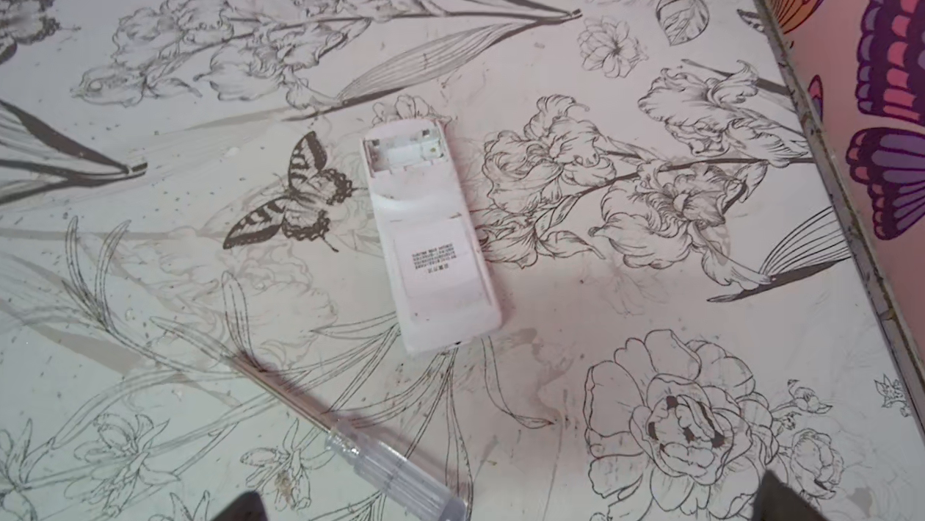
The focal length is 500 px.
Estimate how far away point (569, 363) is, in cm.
28.0
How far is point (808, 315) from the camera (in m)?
0.305
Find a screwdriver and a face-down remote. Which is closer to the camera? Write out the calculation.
Screwdriver: at (393, 478), depth: about 23.2 cm
Face-down remote: at (432, 232), depth: about 29.3 cm
Compare the depths: 23.2 < 29.3
Closer: screwdriver
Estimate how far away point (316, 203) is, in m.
0.314
